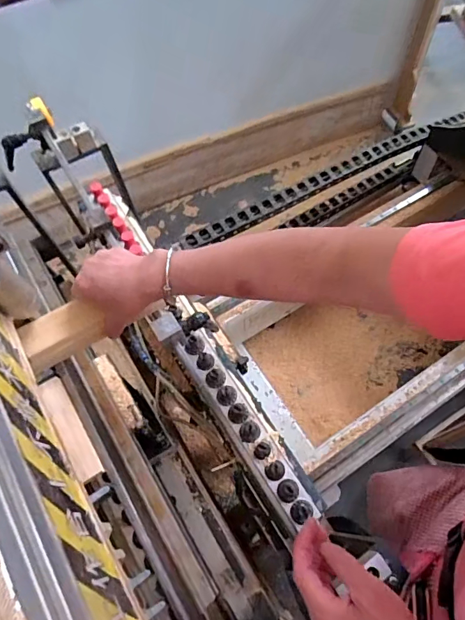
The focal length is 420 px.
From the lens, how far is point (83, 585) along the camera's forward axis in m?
0.297

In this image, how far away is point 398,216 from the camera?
143.8 cm

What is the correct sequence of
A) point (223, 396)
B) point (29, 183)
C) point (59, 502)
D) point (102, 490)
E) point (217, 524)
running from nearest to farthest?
point (59, 502) → point (102, 490) → point (223, 396) → point (217, 524) → point (29, 183)

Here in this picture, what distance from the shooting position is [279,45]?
157.5 cm

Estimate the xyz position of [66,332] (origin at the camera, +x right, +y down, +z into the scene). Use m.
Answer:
(-0.187, 0.028, 0.507)

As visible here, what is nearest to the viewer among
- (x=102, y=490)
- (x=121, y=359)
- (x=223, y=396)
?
(x=102, y=490)

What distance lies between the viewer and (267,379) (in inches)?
56.19

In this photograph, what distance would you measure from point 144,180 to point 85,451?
1322 mm

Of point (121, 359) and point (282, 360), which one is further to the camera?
point (282, 360)

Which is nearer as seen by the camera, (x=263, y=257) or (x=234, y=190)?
(x=263, y=257)

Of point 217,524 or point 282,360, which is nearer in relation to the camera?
point 217,524

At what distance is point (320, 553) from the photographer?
36.7 cm

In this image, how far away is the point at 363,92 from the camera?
1.842 meters

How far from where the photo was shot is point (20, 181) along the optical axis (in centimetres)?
144.6

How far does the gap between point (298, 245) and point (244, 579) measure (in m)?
0.717

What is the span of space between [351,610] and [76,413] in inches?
14.00

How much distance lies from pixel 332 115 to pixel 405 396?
1.303 metres

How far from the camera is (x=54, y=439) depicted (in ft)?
1.328

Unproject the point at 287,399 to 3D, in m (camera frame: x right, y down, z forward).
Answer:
(0.194, 0.307, 1.405)

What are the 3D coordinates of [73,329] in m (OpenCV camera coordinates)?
(-0.181, 0.024, 0.512)

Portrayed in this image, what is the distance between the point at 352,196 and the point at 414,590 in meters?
1.452

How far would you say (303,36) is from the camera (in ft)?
5.108

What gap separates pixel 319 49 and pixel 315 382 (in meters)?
1.294
